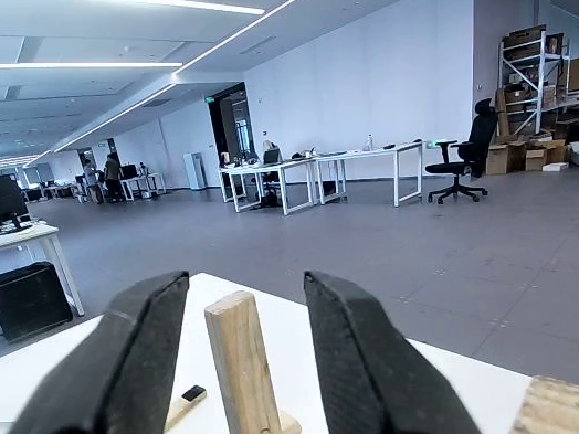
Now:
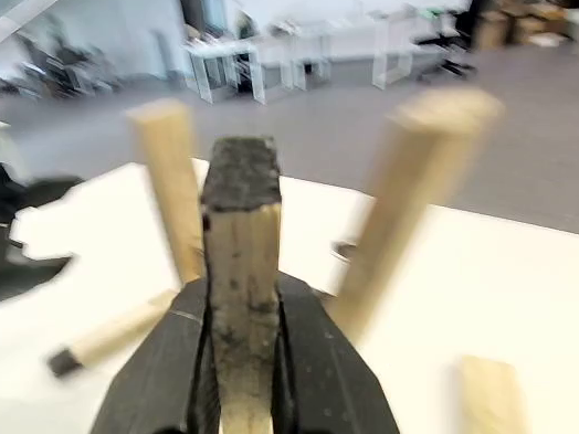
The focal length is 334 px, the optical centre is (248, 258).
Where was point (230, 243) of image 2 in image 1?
moved
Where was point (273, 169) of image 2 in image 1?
moved
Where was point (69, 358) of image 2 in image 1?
out of view
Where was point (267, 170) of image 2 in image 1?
moved
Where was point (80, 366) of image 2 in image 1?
out of view
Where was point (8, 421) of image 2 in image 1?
out of view
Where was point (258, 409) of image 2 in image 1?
out of view
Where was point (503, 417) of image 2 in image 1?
out of view
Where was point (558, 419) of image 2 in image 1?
out of view
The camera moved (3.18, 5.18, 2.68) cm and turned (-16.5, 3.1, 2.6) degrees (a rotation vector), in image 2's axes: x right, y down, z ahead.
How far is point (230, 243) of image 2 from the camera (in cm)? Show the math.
Same point in image 1: it moved, so can't triangulate
Estimated depth ≈ 6.0 cm
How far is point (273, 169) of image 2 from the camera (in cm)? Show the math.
Same point in image 1: it moved, so can't triangulate
Estimated depth ≈ 6.6 cm
